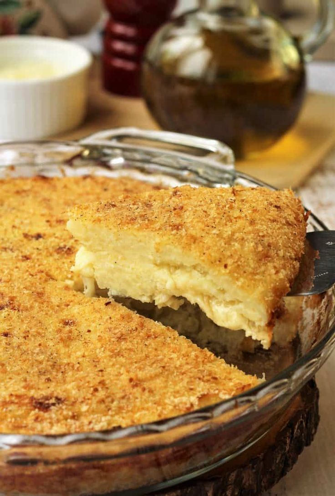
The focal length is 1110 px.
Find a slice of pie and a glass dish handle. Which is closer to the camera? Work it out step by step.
Slice of pie: pixel (196, 251), depth: about 50.9 cm
Glass dish handle: pixel (167, 137), depth: about 68.3 cm
Comparison: 50.9 < 68.3
Closer: slice of pie
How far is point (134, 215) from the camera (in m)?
0.53
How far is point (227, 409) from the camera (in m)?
0.44
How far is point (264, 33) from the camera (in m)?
0.78
